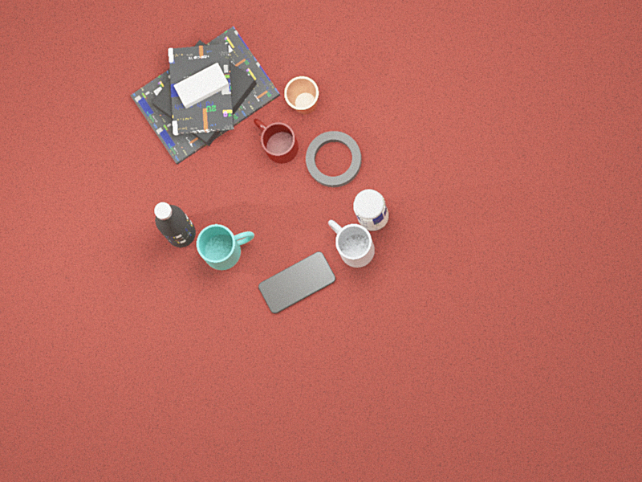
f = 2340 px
Q: Please estimate how far the book at (209, 108) lies from the point at (447, 14). No need to be exact. Reply in plain English.
A: The point at (447, 14) lies at a distance from the book at (209, 108) of about 0.5 m.
Q: Tell me the distance from the viewpoint to the cup at (302, 95). No need to be exact. Reply in plain English.
A: The distance from the camera to the cup at (302, 95) is 4.7 m.
Q: What distance is the box at (201, 85) from the camera at? No need to be exact. Reply in plain English.
A: In camera coordinates, the box at (201, 85) has a depth of 4.6 m.
